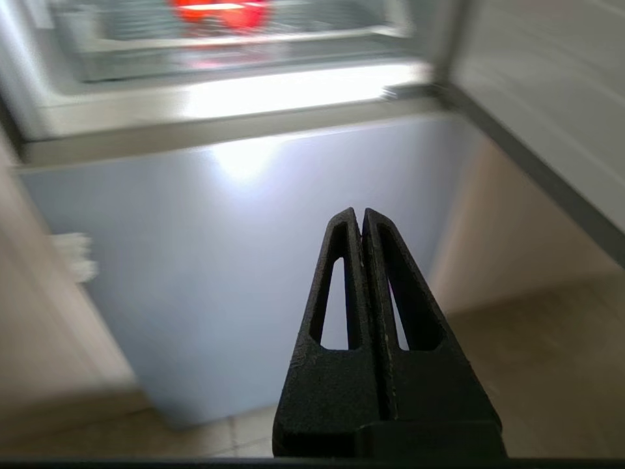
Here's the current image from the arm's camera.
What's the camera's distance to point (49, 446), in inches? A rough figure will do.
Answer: 39 inches
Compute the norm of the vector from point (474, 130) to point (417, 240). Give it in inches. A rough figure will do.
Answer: 9 inches
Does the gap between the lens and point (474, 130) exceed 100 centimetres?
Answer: No
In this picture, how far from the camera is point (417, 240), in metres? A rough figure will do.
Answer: 0.74 metres
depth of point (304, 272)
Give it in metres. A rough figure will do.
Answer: 0.72 metres
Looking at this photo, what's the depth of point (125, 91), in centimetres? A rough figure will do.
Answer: 50 centimetres
